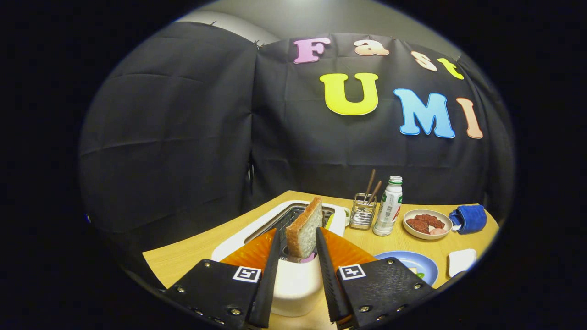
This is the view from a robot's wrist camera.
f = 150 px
The distance from the camera to the surface at (308,184) comes out to 79.2 cm.
The image puts the surface at (414,141) at a depth of 55.9 cm.
A string stretched from the surface at (355,172) to the surface at (250,94) would measure 83.4 cm.
The 3D distance between the surface at (308,184) and the surface at (414,141) comes to 61.4 cm.
In this image, the depth of the surface at (334,175) is roughly 73.0 cm.
Measured from the camera, the surface at (262,187) is 92.4 cm away.
Comparing the surface at (250,94) and the surface at (355,172), the more distant object is the surface at (250,94).
The distance from the camera to the surface at (363,237) comes out to 37.8 cm.
